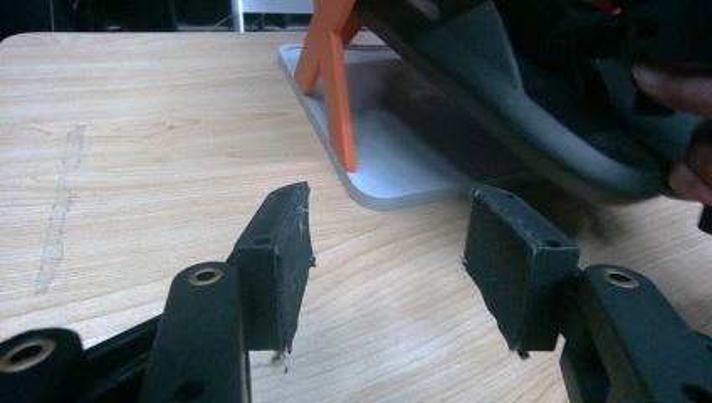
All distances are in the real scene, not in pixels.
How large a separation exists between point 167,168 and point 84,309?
10.7 centimetres

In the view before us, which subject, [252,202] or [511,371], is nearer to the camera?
[511,371]

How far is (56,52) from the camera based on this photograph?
1.130 ft

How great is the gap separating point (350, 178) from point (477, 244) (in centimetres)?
15.4

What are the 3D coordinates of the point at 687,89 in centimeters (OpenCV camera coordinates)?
(14.6, -4.9, 15.9)

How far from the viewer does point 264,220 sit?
0.085m

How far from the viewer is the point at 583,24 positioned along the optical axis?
0.668 ft

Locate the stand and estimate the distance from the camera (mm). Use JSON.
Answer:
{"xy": [395, 177], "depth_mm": 257}

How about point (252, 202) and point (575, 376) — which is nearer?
point (575, 376)

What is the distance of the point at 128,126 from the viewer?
0.276 m

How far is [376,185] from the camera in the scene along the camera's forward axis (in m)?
0.247

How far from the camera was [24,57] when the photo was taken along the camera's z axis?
0.331 m

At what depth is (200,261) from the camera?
0.197m

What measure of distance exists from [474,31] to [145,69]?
30.7 cm

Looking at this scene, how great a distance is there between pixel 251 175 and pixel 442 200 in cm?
13.6

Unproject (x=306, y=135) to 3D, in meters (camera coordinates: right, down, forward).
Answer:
(-0.041, -0.054, 0.298)

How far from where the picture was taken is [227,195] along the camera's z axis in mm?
236

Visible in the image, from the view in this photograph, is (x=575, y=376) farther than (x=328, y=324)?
No
